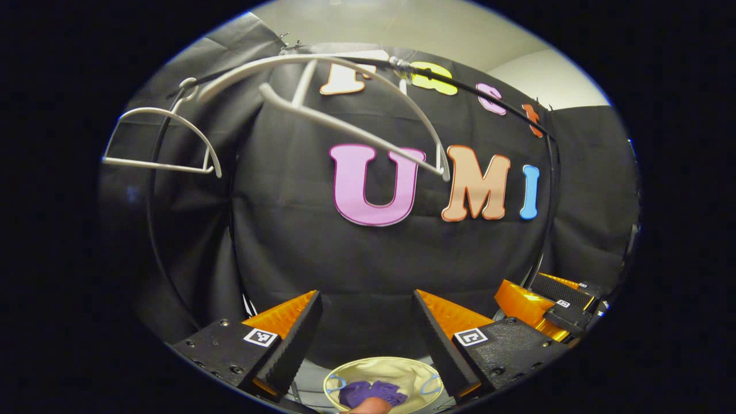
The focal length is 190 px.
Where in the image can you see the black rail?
(471,89)

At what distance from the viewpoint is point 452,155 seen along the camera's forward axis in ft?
1.685

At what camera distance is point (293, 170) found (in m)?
0.525

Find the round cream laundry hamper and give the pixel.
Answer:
(397, 370)

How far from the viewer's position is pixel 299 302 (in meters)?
0.116

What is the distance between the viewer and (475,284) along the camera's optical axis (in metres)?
0.583

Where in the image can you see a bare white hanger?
(345, 124)

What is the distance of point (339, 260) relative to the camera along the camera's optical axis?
0.565 metres

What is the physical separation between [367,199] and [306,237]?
23.2cm

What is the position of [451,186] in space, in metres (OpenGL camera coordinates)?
(0.267, 0.086, -0.536)

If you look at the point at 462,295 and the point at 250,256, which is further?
the point at 462,295

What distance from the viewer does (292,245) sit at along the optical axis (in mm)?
534

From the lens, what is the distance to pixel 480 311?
56.3 cm

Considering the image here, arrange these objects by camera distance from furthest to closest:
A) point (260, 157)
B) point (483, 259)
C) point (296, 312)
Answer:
point (483, 259) → point (260, 157) → point (296, 312)

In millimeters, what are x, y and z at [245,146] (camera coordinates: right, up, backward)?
(-410, 242, -482)

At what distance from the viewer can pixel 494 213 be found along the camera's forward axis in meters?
0.577

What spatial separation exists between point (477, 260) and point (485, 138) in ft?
1.726

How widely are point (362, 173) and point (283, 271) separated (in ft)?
1.449

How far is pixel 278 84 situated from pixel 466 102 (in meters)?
0.748

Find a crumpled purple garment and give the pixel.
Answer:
(371,394)

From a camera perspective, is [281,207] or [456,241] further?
[456,241]
